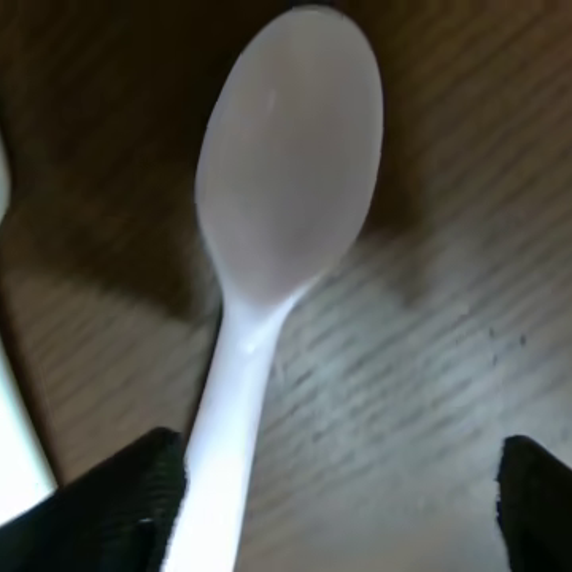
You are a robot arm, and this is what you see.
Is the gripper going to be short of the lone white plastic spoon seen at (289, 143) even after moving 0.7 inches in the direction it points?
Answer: Yep.
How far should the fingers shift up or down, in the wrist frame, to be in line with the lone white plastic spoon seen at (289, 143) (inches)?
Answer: 2.1 inches up.
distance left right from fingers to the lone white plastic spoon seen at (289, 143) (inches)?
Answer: 0.4 inches left.
